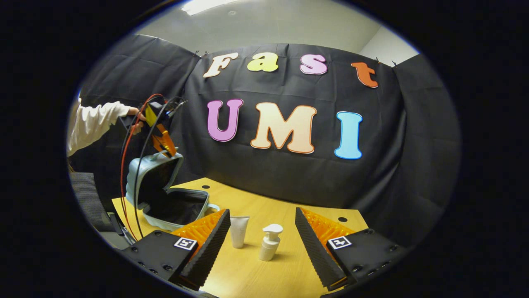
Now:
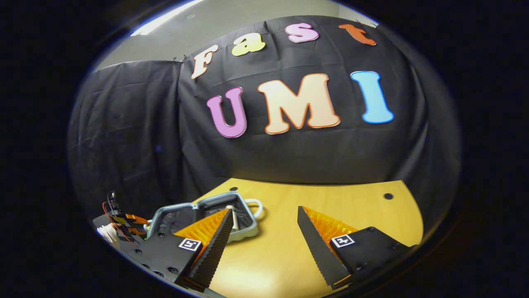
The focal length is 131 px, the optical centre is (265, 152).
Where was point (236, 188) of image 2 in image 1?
[208, 187]
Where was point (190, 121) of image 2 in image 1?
[185, 114]
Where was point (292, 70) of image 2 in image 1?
[289, 98]
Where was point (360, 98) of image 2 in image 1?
[337, 135]
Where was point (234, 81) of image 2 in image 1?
[238, 92]
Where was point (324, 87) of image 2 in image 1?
[310, 119]
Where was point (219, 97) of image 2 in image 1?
[220, 102]
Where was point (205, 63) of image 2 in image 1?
[220, 67]
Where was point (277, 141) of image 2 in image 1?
[256, 155]
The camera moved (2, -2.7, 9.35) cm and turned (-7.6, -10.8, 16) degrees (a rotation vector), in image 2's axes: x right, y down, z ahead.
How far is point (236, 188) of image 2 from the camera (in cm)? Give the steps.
In image 1: (208, 187)
Lens distortion: too large to triangulate
Depth by eye ≈ 75.3 cm
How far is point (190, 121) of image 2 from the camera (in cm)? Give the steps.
In image 1: (185, 114)
Lens distortion: too large to triangulate
Depth by eye ≈ 85.0 cm
